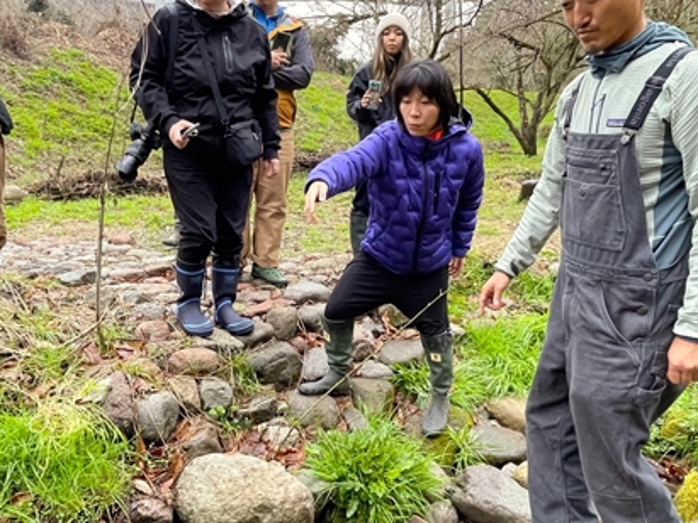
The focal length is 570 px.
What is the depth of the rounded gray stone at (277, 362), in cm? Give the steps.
Edges: (247, 361), (302, 361)
Real size ≈ 28.7 cm
Size in the image = 302 - 247 = 55 px
Distance from the camera = focal length · real size / size in the image = 570 · 28.7 / 55 = 297.4 cm
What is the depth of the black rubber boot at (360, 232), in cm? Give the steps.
Edges: (357, 210), (357, 255)
Real size ≈ 29.7 cm
Size in the image = 255 - 210 = 45 px
Distance from the camera = focal length · real size / size in the image = 570 · 29.7 / 45 = 376.2 cm
